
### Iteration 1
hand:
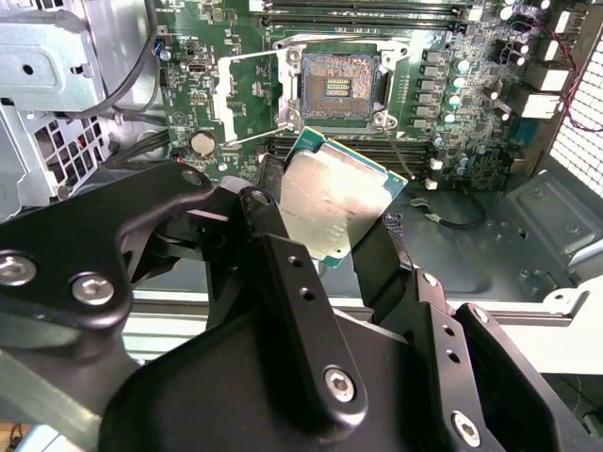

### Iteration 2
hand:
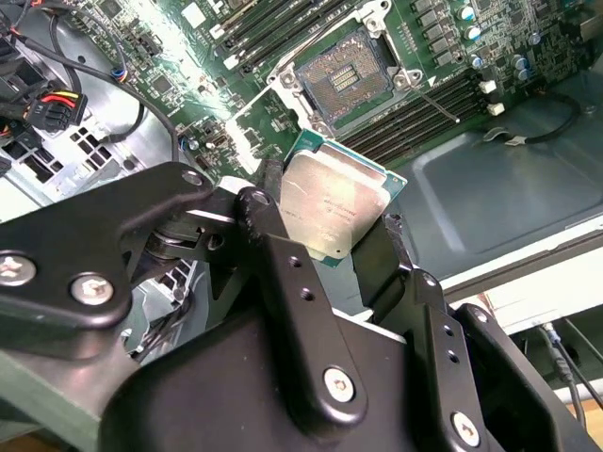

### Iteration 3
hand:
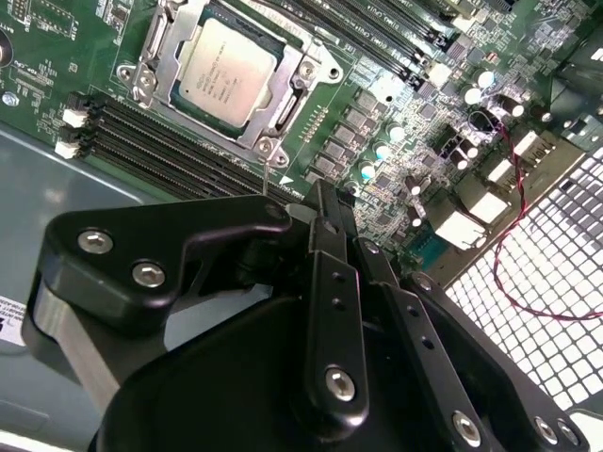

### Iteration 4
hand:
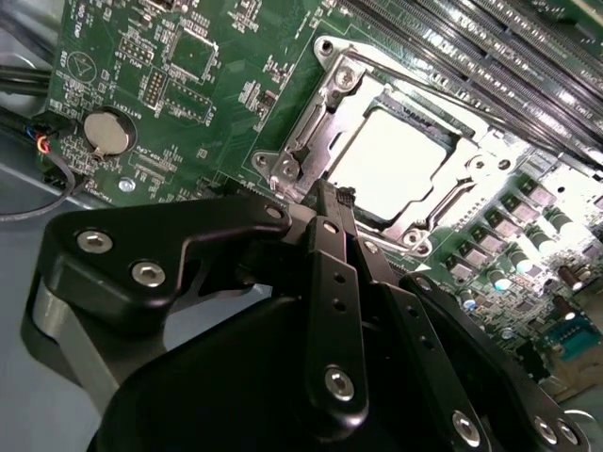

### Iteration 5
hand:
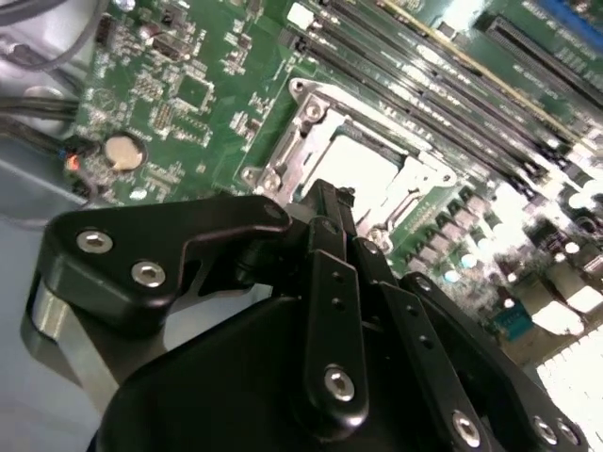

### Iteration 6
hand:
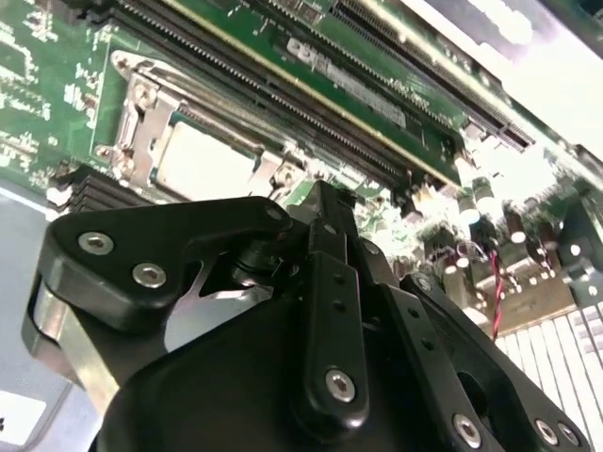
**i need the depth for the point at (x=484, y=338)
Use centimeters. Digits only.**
10.2

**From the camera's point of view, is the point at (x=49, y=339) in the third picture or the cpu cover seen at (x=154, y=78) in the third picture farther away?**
cpu cover seen at (x=154, y=78) in the third picture

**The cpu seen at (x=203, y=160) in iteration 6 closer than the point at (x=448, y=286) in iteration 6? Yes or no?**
Yes.

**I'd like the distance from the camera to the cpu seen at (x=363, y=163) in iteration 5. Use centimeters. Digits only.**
19.7

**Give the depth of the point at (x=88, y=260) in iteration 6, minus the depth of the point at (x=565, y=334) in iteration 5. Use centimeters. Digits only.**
-15.5

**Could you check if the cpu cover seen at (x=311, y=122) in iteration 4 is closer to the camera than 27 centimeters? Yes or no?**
Yes.

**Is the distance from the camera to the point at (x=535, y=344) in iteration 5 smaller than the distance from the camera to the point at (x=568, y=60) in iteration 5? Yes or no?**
No.

